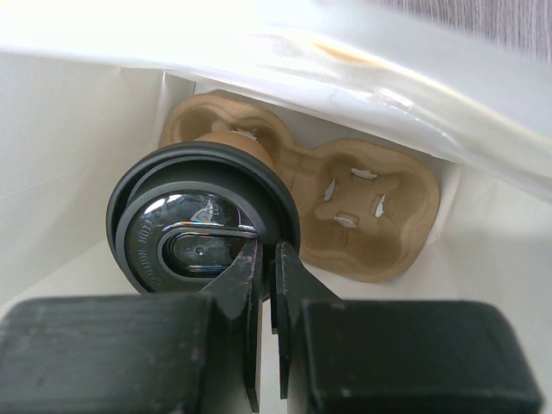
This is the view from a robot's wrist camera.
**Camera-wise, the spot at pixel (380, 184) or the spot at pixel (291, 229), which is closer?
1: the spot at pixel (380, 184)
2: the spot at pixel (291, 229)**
2

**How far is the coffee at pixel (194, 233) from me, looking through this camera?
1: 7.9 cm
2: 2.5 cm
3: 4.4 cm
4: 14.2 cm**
4

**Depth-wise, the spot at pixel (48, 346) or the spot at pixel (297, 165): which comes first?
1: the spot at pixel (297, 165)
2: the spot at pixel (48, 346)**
2

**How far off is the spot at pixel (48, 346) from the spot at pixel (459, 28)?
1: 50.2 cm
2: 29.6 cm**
2

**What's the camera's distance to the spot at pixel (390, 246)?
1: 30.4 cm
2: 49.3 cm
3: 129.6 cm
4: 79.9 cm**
1

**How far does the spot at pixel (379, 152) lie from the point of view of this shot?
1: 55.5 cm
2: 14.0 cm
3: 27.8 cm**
3

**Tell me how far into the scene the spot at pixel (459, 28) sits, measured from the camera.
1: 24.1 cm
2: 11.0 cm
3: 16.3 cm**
1

